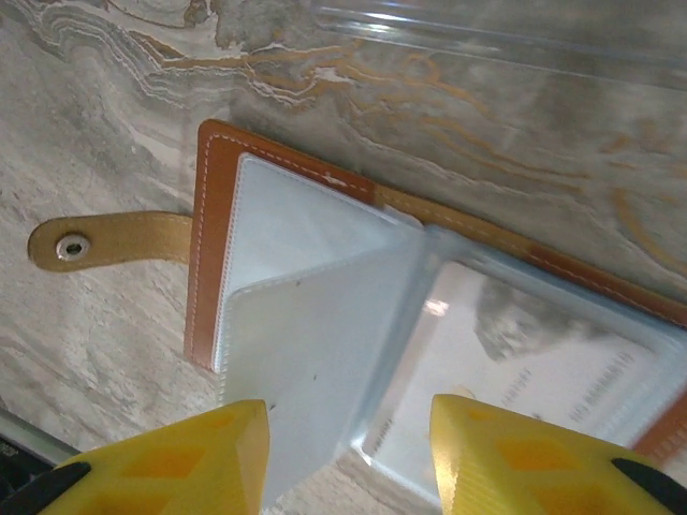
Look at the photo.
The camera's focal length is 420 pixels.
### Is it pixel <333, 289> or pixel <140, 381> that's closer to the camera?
Pixel <333, 289>.

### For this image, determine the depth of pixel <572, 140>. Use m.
0.097 m.

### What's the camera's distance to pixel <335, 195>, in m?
0.121 m.

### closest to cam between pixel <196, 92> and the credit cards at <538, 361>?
The credit cards at <538, 361>.

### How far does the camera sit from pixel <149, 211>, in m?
0.155 m.

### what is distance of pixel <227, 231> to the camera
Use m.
0.141 m.

